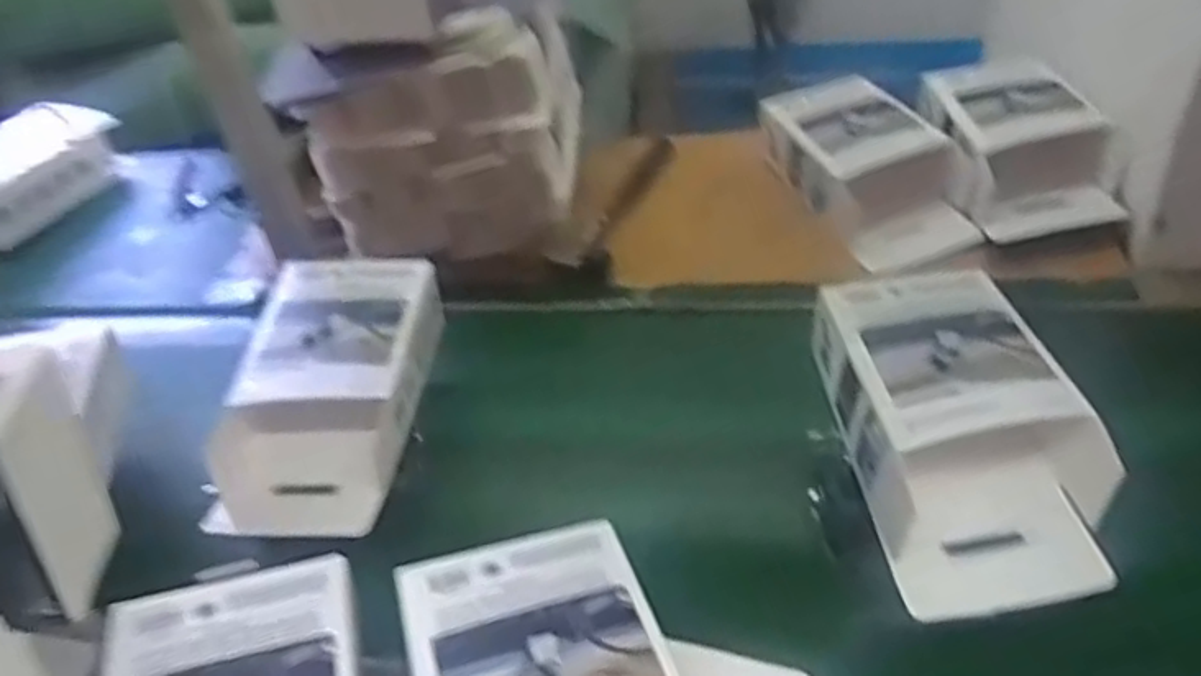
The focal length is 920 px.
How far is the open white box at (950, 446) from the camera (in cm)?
65.7
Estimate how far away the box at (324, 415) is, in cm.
75.5
